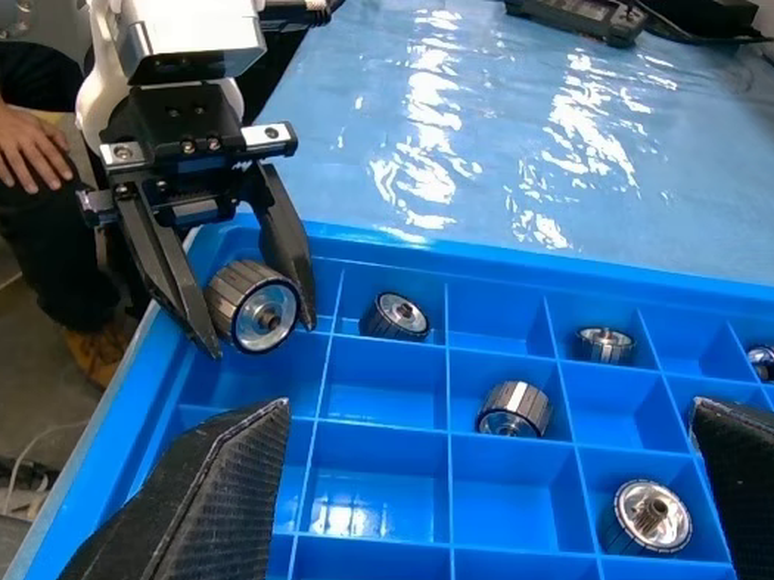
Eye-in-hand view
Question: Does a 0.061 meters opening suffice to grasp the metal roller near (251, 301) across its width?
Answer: Yes

